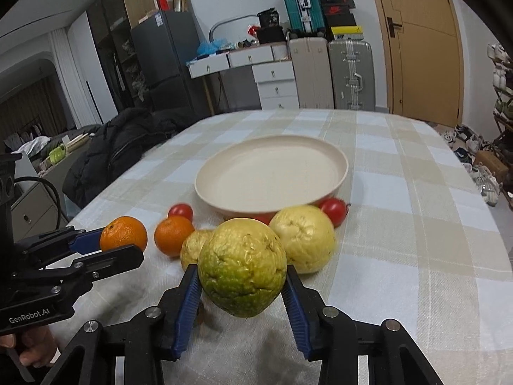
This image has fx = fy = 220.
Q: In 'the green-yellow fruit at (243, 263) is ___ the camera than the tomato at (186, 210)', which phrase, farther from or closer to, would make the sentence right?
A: Closer to
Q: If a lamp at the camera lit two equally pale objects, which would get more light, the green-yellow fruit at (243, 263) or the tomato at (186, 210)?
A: The green-yellow fruit
